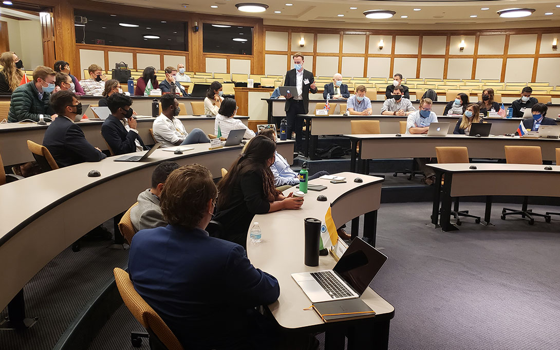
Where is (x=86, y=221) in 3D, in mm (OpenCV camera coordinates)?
(-1196, 286, 2492)

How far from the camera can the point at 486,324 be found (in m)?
2.54

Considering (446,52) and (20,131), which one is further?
(446,52)

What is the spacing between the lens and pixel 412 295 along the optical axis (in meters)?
2.90

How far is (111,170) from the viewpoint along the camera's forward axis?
294cm

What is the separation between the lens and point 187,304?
1258mm

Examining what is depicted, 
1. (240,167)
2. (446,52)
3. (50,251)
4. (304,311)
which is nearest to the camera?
(304,311)

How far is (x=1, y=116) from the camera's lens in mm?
4406

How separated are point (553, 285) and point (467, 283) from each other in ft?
2.20

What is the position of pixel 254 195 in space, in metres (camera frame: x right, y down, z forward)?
(-0.15, 0.12, 2.38)

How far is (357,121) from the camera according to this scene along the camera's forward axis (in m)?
6.19

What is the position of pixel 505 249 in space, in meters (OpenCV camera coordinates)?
(2.18, 0.72, 3.90)

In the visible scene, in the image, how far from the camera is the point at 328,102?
780cm

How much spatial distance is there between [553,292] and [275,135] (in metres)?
2.93

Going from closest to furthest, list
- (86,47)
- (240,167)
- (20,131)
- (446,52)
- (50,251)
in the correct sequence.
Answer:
(50,251) → (240,167) → (20,131) → (86,47) → (446,52)

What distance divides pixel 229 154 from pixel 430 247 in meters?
2.29

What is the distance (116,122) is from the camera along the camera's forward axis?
12.4ft

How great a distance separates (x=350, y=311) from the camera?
1354 millimetres

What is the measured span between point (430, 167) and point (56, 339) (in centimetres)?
388

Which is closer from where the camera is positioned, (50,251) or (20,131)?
(50,251)

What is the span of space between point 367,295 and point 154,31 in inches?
555

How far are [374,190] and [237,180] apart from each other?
5.14 ft

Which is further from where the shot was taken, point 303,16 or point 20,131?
point 303,16
